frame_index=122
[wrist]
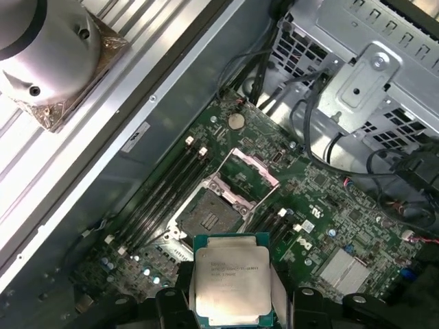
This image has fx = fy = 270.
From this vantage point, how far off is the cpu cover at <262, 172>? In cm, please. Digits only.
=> 31.4
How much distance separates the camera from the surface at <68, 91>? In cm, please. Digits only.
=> 34.4
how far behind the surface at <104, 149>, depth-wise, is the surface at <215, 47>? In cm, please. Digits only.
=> 4.2
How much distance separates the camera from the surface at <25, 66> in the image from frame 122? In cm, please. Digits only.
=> 28.9
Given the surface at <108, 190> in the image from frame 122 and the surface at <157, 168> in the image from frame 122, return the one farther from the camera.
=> surface at <157, 168> in the image from frame 122
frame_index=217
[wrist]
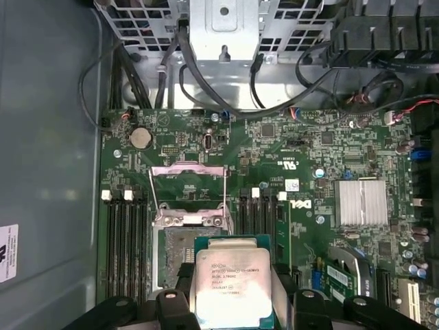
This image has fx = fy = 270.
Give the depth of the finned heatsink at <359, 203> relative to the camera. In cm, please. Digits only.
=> 24.7
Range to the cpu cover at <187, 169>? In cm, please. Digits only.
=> 22.0
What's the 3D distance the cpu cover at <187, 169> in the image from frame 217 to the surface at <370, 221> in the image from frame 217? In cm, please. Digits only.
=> 17.3
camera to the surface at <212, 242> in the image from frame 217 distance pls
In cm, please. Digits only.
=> 16.0
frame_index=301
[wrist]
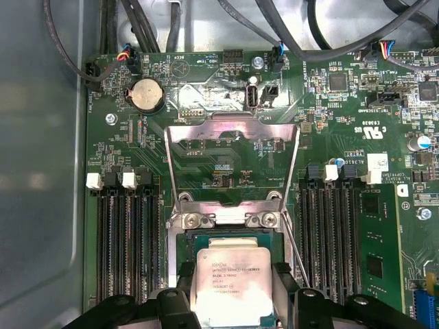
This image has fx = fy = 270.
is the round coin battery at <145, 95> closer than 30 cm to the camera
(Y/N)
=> Y.
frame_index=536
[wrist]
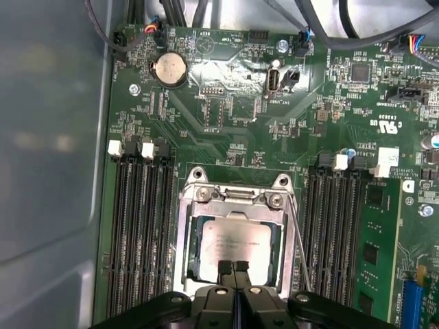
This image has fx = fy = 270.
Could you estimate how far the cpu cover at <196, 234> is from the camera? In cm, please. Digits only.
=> 17.6
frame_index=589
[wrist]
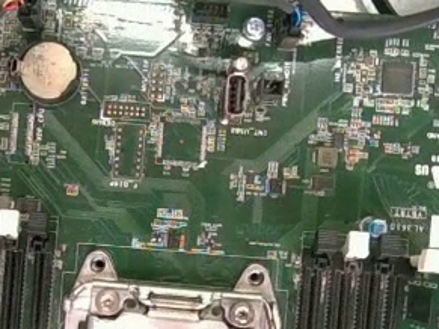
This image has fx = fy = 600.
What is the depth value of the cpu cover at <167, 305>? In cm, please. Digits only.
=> 20.2
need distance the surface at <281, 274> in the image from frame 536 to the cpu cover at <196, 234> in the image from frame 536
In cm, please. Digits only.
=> 6.1
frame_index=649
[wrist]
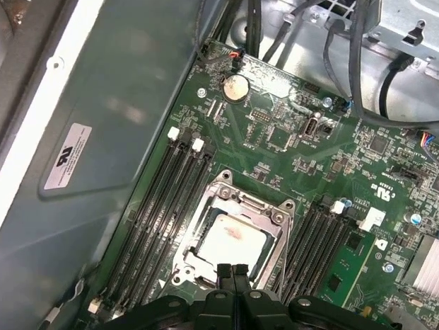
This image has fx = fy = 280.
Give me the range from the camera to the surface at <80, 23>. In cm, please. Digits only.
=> 7.9
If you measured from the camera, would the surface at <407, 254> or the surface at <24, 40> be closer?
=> surface at <24, 40>
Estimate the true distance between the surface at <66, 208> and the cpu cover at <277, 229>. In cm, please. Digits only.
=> 14.9
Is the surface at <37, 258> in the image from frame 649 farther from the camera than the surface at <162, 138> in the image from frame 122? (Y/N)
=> N.
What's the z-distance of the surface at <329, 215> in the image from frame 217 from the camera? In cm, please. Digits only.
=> 25.8
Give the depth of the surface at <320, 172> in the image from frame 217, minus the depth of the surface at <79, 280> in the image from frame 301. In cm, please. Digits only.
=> 9.6
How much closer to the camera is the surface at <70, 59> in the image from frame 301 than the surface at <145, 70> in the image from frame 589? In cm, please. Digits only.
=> 5.6
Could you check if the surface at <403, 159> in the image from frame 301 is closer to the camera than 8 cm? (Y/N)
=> N.
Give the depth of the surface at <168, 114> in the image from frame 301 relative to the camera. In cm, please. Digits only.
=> 17.4
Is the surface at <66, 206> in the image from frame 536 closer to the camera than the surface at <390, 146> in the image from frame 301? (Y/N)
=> Y.
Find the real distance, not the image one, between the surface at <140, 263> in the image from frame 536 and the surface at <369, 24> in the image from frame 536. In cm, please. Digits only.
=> 22.6
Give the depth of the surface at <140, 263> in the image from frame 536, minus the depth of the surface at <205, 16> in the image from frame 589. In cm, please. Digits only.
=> -3.8
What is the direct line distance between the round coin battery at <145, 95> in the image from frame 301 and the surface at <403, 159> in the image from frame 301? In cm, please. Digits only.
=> 16.7
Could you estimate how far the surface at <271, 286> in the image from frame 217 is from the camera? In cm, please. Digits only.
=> 15.1
